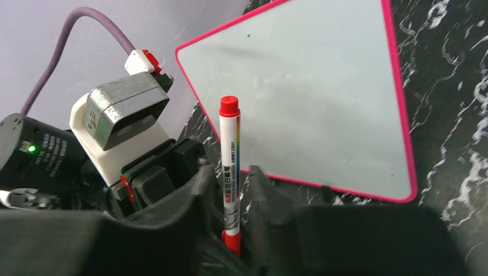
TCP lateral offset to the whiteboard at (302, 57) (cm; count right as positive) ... 7.8
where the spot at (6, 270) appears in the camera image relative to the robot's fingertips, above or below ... below
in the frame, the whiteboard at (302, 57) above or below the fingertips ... above
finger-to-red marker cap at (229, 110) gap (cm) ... 4.1
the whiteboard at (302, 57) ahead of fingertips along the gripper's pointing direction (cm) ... 17.8
